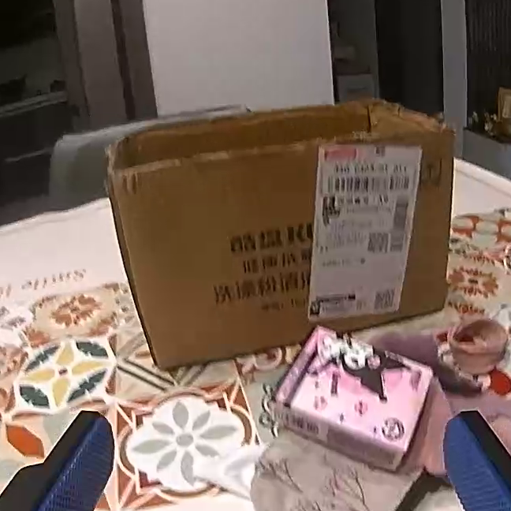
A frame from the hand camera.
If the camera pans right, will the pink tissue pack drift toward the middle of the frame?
yes
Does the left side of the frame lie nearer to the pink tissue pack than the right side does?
no
